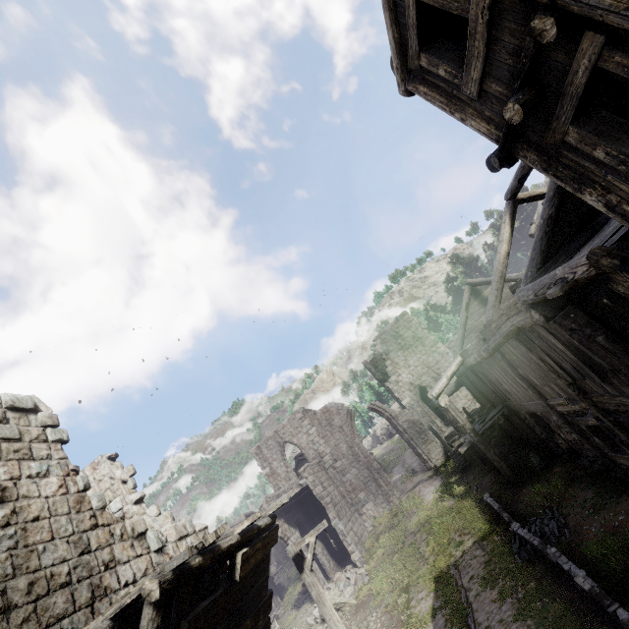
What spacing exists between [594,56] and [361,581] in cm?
2215

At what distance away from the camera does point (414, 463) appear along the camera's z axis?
1188 inches

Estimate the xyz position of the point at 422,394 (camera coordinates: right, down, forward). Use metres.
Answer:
(10.83, 8.06, 31.64)

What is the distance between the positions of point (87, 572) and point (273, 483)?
75.8ft

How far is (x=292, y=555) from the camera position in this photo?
32.4 ft

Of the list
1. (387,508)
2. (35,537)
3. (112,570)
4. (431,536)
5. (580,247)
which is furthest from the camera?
(387,508)

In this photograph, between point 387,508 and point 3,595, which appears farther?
point 387,508

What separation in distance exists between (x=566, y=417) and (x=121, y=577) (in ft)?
40.6

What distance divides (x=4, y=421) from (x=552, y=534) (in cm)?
1470

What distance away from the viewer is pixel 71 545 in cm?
589

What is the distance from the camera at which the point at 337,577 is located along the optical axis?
60.8ft

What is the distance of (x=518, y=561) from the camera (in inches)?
385

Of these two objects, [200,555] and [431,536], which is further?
[431,536]

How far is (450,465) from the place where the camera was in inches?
838

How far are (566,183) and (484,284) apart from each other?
1677cm

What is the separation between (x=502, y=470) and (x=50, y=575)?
15.7 meters

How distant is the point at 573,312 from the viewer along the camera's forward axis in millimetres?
6414

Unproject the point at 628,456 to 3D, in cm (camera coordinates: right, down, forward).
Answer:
(804, 364, 805)

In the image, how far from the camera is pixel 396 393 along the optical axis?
27000 mm

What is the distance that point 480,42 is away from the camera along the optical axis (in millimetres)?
4508

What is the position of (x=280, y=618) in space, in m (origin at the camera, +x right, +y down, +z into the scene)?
(-2.74, 24.60, 25.44)

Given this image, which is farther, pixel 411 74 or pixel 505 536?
pixel 505 536

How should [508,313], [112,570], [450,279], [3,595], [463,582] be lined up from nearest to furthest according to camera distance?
[3,595], [112,570], [508,313], [463,582], [450,279]
